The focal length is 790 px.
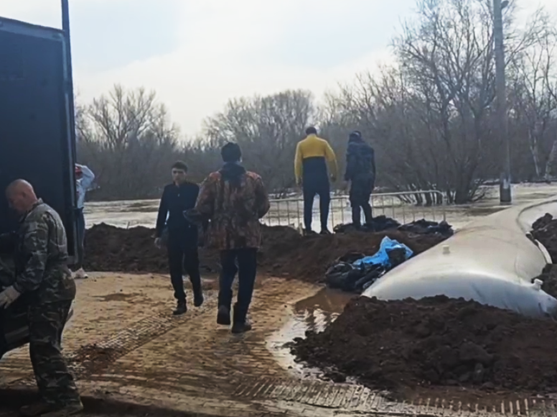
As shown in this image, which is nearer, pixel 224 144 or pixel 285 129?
pixel 224 144

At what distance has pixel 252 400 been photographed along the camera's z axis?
17.5 ft

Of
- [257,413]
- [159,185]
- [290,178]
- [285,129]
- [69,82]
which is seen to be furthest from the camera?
[285,129]

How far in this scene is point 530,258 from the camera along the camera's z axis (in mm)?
8375

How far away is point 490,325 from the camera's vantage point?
621 centimetres

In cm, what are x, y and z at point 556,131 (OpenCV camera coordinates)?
(1820, -505, 5170)

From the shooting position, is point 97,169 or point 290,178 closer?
point 290,178

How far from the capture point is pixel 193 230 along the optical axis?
8607 mm

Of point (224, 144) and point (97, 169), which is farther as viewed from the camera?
point (97, 169)

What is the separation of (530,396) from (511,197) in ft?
66.6

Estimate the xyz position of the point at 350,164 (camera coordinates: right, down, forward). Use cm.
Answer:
(123, -76, 1354)

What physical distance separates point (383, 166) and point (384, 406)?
65.4 feet

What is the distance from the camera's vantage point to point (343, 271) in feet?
33.4

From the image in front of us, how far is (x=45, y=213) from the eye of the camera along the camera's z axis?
17.5 feet

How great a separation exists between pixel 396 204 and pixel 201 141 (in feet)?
136

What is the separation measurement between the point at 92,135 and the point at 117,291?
163ft

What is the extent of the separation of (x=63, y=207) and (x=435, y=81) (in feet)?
65.0

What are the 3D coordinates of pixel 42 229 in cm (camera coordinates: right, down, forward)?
(-157, 14, 526)

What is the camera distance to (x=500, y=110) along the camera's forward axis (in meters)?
22.0

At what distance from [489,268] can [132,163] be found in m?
43.0

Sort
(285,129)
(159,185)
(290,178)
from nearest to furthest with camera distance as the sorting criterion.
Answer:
(290,178) < (159,185) < (285,129)

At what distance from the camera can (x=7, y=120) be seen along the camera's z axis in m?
6.81

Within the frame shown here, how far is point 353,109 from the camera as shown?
3166 cm
